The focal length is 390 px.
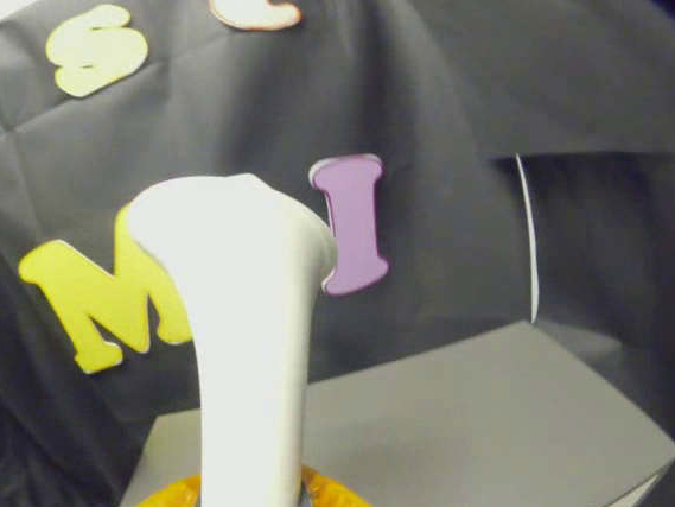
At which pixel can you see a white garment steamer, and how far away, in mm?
[247,361], 111 mm

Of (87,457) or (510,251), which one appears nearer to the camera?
(87,457)

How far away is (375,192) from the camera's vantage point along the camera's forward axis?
0.770m

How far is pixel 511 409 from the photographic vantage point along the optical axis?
35.9 centimetres

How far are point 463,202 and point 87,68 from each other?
800 millimetres

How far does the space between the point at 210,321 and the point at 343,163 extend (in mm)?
650

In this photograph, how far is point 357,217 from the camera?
761 mm

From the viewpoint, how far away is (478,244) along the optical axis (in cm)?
80.1

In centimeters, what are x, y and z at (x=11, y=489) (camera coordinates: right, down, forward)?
(-28.0, 22.7, 18.5)

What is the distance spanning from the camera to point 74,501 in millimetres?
226

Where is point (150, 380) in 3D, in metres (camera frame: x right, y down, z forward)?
(-0.360, 0.276, 0.651)

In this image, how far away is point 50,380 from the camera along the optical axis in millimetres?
260

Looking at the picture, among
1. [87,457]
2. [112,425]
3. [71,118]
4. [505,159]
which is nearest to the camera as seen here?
[87,457]

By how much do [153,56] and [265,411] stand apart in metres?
0.765

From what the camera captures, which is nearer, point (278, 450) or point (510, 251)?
point (278, 450)

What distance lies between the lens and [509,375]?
42.1 centimetres

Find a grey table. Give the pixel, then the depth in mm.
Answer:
(470, 444), 321 mm

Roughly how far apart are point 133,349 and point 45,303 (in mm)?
206

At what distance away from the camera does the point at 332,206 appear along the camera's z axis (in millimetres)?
734
